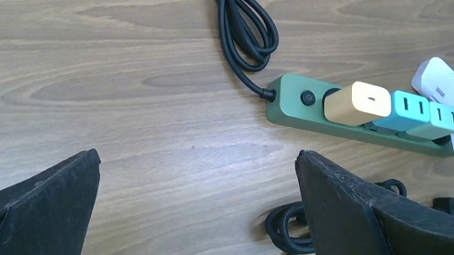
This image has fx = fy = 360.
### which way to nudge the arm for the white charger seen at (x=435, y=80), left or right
For the white charger seen at (x=435, y=80), it's right.

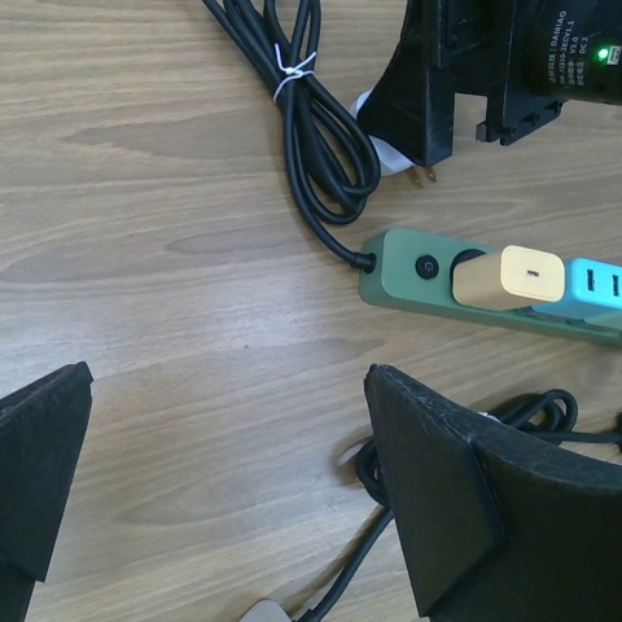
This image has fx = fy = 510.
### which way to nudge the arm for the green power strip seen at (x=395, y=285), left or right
For the green power strip seen at (x=395, y=285), it's right.

